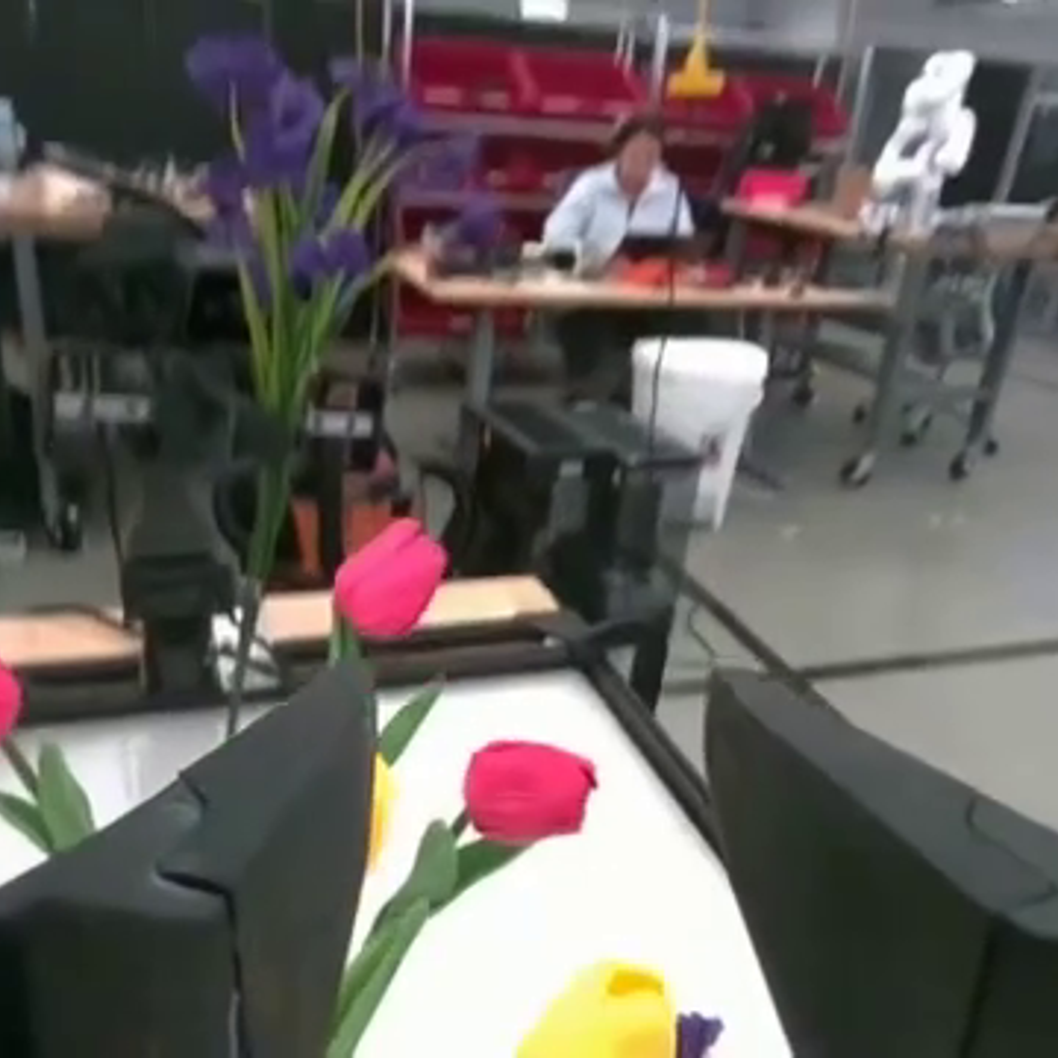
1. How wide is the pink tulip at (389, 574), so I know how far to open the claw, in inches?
1.8 inches
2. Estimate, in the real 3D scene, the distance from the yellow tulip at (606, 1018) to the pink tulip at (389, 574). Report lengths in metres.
0.198 metres
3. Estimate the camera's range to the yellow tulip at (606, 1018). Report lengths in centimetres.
19.5 centimetres
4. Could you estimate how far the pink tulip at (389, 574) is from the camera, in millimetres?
366 millimetres
